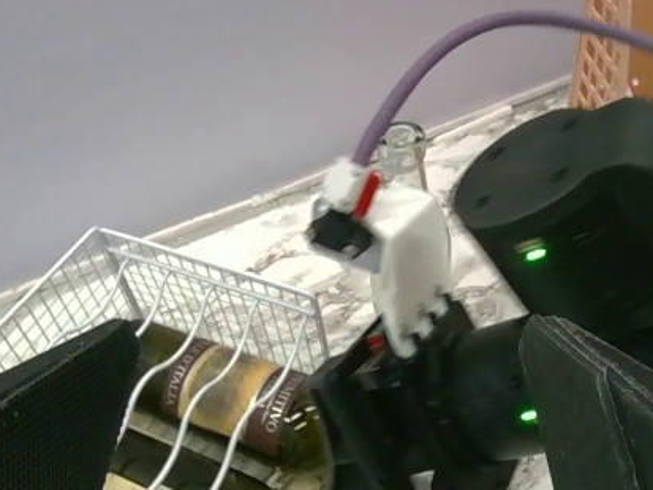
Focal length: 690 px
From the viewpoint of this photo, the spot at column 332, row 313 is 66 cm away.
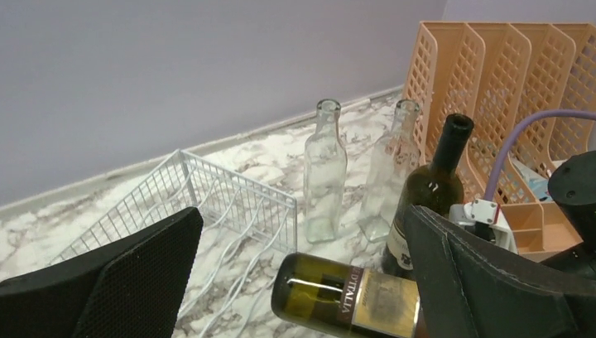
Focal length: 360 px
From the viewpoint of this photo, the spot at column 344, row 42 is 79 cm away.
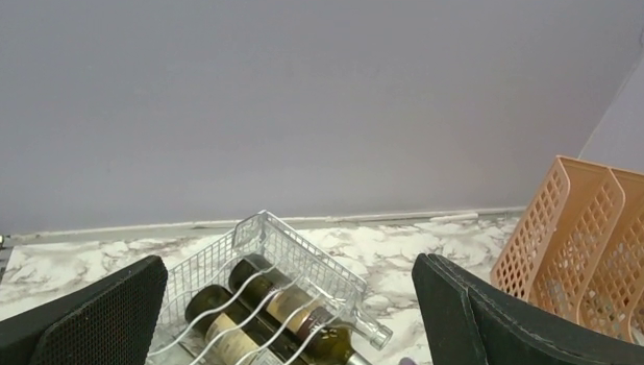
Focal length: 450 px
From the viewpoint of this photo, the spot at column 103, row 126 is 71 cm away.
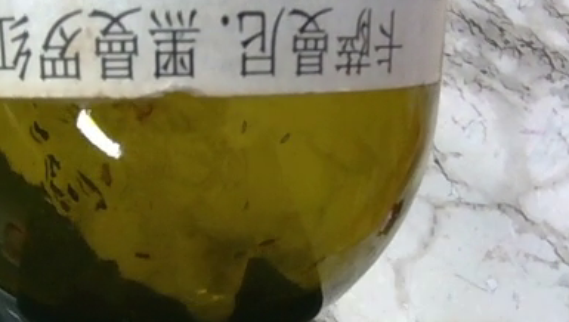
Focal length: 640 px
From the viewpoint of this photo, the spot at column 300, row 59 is 7 cm away.
